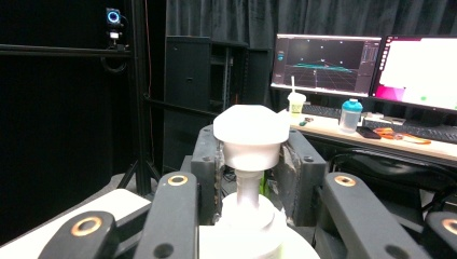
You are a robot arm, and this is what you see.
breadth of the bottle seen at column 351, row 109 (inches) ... 3.2
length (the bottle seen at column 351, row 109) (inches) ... 6.2
